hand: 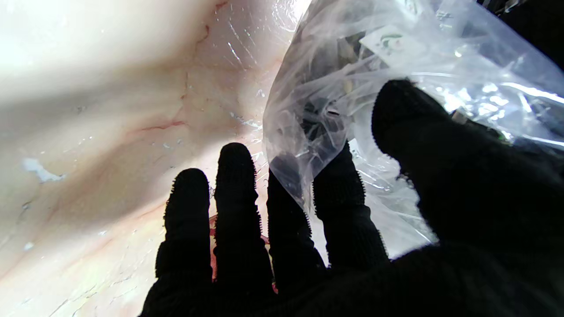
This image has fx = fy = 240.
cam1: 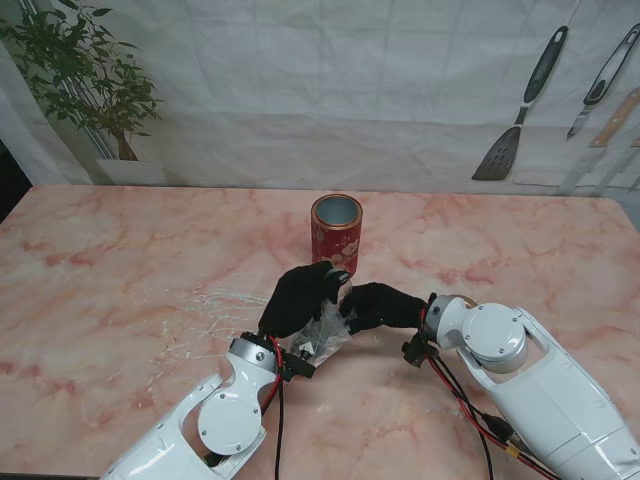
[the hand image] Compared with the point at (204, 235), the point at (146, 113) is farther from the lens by 4.7 cm.
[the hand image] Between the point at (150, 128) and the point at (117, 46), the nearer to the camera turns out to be the point at (117, 46).
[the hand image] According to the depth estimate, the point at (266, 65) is 26.9 cm from the camera.
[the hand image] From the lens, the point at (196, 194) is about 11.5 cm away.
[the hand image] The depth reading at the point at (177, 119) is 18.0 cm.
